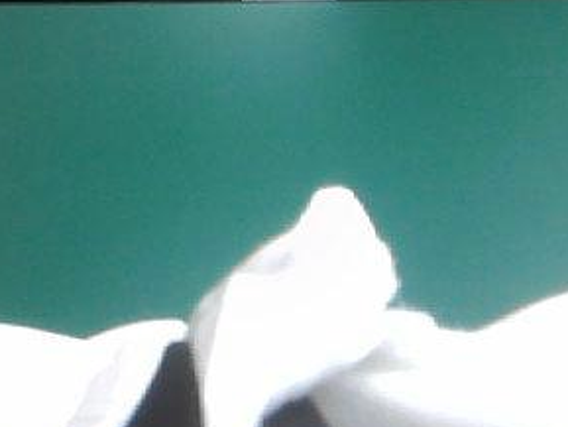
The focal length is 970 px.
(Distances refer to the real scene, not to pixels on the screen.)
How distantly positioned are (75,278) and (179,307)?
0.117 ft

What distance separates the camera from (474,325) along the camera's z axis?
0.301 metres

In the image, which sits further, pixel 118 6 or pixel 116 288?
pixel 118 6

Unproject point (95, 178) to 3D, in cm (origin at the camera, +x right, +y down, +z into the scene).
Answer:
(-6.7, -1.2, 34.0)

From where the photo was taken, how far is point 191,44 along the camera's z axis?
1.306 ft

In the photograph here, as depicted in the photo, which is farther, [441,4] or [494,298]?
[441,4]

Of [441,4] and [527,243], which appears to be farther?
[441,4]

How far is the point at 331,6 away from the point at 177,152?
4.49 inches

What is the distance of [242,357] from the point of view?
111 mm

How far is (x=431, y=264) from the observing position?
1.041 ft

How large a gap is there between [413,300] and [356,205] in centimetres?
4.0

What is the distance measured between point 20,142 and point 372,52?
14.6cm

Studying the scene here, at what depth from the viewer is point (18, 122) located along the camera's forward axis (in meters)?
0.359

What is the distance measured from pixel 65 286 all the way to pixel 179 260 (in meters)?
0.037

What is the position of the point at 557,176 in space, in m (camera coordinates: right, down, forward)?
(0.096, -0.013, 0.349)

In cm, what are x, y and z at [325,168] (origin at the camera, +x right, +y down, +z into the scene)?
(1.5, -1.6, 34.7)

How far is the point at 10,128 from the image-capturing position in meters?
0.357

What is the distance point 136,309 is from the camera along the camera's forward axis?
0.300 metres

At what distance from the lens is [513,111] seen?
0.373m

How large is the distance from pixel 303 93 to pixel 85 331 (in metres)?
0.136

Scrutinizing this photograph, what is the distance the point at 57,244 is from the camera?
31.7 cm
